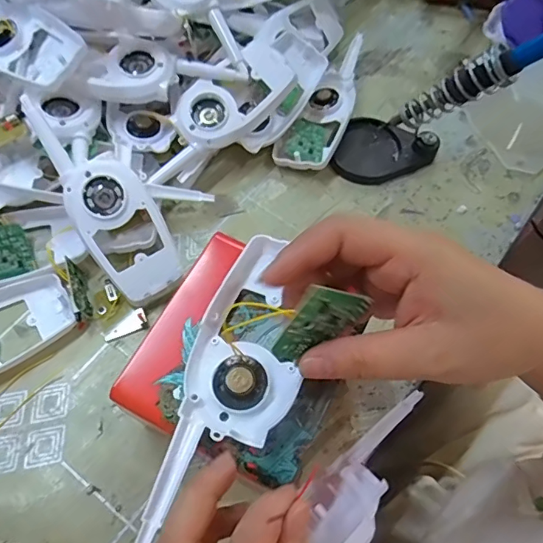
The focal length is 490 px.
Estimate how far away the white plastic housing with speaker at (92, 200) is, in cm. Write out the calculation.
Opposite edges: (25, 94), (149, 302)
True size ≈ 17.7 cm
Size in the image = sqrt((149 - 25)^2 + (302 - 94)^2) = 242 px
Depth = focal length * true size / size in the image = 490 * 17.7 / 242 = 35.8 cm
